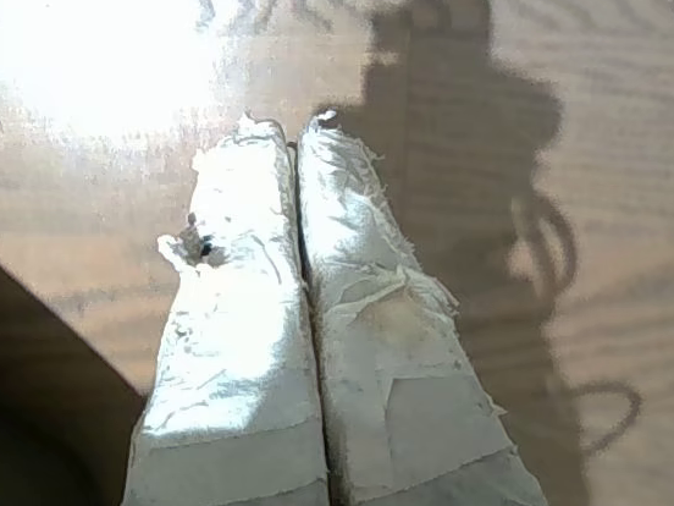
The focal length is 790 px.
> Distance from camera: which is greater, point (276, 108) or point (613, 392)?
point (613, 392)
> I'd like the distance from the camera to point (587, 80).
52.4 cm
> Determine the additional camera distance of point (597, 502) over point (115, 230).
11.6 cm
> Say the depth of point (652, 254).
57.0 cm
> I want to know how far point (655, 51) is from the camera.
52.4 cm
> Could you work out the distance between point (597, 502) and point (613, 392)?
9.2 cm
